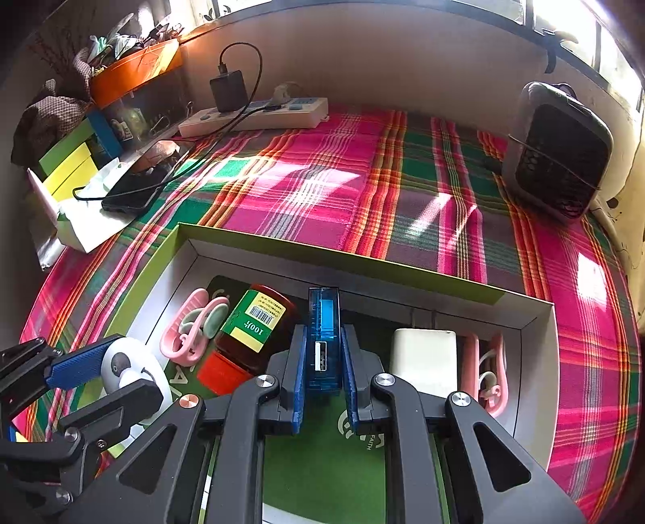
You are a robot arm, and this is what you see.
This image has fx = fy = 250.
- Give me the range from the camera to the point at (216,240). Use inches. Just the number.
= 5.8
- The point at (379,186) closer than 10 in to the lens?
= Yes
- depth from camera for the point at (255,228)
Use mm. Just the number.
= 185
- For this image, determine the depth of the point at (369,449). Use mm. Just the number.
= 96
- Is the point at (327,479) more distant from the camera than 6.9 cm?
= Yes
